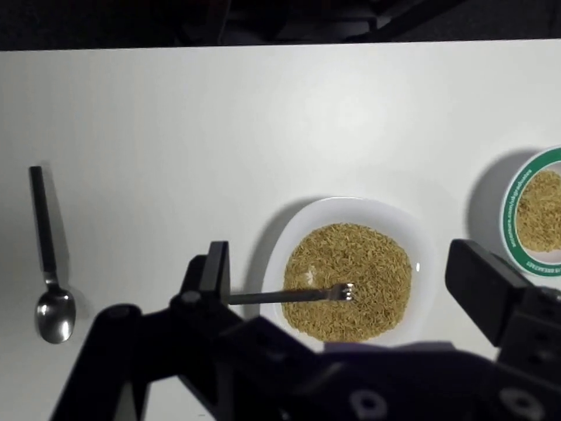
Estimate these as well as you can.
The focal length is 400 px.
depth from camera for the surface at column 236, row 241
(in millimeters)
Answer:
469 millimeters
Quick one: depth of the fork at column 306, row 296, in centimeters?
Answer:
46.8 centimeters
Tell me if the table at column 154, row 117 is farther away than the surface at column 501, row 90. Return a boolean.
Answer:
false
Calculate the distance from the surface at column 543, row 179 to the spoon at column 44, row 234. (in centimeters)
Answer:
59.6 centimeters
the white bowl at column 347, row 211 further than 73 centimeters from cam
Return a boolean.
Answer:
false
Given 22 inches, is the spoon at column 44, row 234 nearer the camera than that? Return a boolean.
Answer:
true
